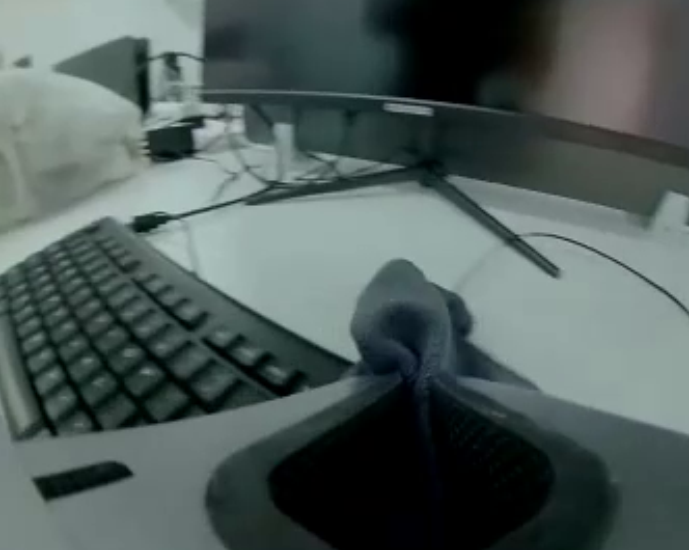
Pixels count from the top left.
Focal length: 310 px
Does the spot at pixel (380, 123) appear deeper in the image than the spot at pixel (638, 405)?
yes
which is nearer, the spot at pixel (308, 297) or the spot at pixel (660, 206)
the spot at pixel (308, 297)
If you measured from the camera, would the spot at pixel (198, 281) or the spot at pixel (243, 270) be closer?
the spot at pixel (198, 281)
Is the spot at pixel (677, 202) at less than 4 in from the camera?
no
